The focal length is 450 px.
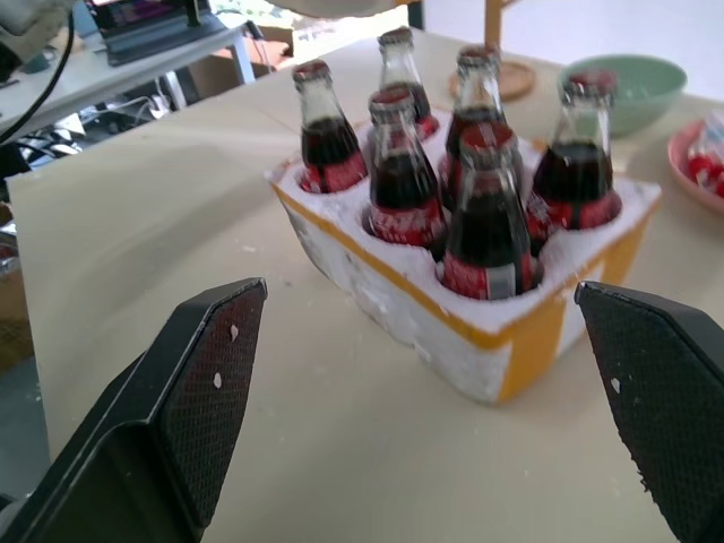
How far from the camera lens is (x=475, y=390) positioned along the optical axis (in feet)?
0.97

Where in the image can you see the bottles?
(454, 191)

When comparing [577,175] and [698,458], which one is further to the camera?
[577,175]

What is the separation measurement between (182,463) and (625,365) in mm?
78

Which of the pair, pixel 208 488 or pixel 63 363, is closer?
pixel 208 488

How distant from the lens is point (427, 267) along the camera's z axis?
0.27 meters

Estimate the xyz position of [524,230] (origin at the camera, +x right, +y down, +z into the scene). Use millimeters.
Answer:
(92, -21, 241)

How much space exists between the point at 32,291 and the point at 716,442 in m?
0.60

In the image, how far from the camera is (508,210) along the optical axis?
0.23 metres

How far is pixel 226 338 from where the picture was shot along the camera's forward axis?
0.256 feet

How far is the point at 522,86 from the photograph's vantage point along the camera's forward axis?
617mm

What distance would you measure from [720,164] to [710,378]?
1.489 ft

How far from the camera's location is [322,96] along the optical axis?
330 mm

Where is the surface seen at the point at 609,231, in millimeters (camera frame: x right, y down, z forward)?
(154, -23, 267)

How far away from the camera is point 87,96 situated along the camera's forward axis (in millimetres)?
1045

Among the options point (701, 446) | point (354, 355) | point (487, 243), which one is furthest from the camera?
point (354, 355)

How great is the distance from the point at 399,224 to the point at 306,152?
0.345 ft

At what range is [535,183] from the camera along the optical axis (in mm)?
278
